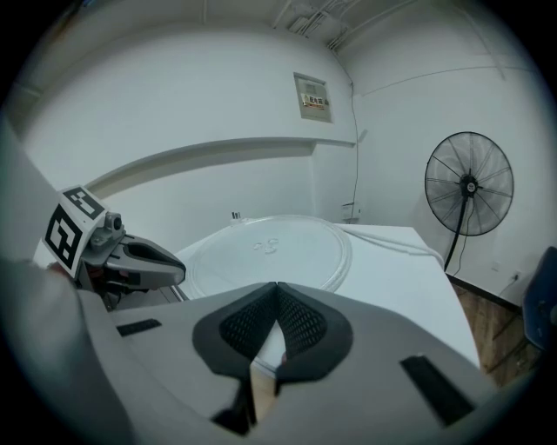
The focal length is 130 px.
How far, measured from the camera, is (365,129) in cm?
127.7

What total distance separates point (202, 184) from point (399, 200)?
2013 millimetres

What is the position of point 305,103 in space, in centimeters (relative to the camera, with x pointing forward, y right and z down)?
(109.7, 27.7, -119.9)

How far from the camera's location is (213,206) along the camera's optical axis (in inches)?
42.53

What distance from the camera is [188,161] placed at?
0.903m

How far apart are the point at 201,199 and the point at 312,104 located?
1.476 m

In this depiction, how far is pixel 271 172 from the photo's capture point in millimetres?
1240

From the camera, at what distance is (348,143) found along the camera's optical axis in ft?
4.716

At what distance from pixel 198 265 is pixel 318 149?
4.971 ft

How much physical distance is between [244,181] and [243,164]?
0.492 ft

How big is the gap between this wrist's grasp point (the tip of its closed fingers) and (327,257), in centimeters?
9.9

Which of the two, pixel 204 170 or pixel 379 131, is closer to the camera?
pixel 204 170

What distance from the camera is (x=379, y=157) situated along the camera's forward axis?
1.246 m

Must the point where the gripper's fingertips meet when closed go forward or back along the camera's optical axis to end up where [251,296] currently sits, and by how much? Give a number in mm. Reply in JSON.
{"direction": "back", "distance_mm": 25}

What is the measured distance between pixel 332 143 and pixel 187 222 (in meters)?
1.731

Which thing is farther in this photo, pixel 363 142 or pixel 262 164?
pixel 363 142

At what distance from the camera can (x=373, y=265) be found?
13.6 centimetres

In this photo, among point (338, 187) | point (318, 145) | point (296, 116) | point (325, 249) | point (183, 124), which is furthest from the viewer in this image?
point (338, 187)

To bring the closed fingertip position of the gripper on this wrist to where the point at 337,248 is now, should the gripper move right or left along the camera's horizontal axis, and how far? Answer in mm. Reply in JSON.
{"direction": "right", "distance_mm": 93}

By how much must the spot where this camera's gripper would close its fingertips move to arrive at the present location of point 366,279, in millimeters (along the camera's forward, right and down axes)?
(14, 103, 15)

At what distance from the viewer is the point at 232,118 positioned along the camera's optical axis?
0.853 m

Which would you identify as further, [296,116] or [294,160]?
[294,160]

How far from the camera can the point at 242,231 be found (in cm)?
30.3

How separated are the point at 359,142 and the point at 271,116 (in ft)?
3.936

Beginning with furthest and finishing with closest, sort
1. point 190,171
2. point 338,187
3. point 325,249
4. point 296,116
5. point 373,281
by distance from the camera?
point 338,187
point 296,116
point 190,171
point 325,249
point 373,281

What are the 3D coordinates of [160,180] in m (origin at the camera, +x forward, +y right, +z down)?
(0.833, -0.975, -0.311)

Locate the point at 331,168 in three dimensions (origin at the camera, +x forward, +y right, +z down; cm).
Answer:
(142.9, 60.9, -59.0)
